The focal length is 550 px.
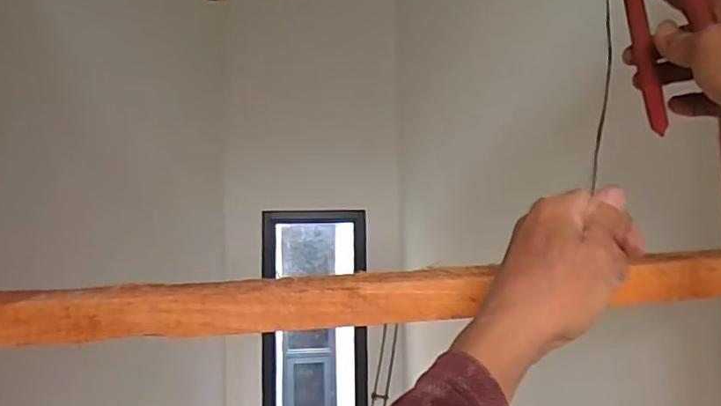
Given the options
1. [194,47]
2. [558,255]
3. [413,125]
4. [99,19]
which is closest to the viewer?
[558,255]

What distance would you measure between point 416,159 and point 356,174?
0.954 ft

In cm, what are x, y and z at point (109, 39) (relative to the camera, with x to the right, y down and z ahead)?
(-83.6, -54.6, 189.0)

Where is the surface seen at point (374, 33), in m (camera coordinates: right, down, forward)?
(0.066, -0.769, 2.540)

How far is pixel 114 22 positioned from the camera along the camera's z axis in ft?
6.194

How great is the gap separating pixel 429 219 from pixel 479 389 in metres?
2.366

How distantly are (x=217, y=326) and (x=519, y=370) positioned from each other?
264mm

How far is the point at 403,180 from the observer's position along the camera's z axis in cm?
261.6

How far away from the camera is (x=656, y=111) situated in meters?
0.408

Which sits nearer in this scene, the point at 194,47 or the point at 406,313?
the point at 406,313

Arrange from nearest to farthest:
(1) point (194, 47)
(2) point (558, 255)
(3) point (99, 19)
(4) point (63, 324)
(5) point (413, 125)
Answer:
(2) point (558, 255)
(4) point (63, 324)
(3) point (99, 19)
(1) point (194, 47)
(5) point (413, 125)

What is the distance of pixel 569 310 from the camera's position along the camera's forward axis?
28.4 cm

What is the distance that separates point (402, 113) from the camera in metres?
2.580

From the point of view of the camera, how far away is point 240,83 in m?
2.401

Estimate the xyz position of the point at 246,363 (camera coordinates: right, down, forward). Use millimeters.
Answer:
(-509, 722, 2500)

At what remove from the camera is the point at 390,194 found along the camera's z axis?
2.623 meters

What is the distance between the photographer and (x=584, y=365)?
993 mm

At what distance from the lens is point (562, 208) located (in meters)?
0.322

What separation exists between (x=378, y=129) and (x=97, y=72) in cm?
121.4

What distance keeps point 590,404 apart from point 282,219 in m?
1.843

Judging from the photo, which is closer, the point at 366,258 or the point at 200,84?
the point at 200,84

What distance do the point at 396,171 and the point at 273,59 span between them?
74.8cm

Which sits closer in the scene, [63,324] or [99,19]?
[63,324]
